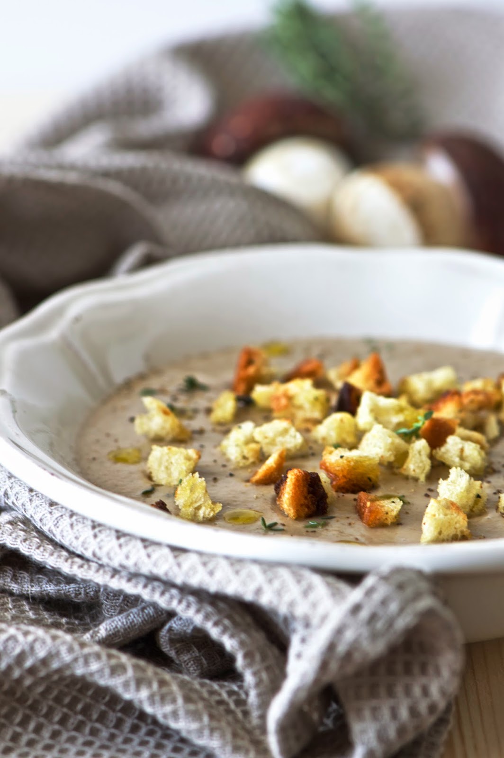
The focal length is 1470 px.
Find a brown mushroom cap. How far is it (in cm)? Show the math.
Position in the image: (270, 126)
Opposite edges: (197, 139), (341, 117)
Size in pixels = √((341 − 197)² + (139 − 117)²) = 146 px
True size ≈ 6.1 cm
Depth = focal length × true size / size in pixels = 1470 × 6.1 / 146 = 61.4 cm
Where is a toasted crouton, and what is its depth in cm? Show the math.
Position in the image: (384, 412)
Opposite edges: (357, 411), (418, 415)
Size in pixels = √((418 − 357)² + (415 − 411)²) = 61 px
True size ≈ 1.8 cm
Depth = focal length × true size / size in pixels = 1470 × 1.8 / 61 = 43.4 cm
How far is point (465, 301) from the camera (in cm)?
53.0
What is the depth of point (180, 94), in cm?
63.6
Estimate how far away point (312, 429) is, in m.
0.451
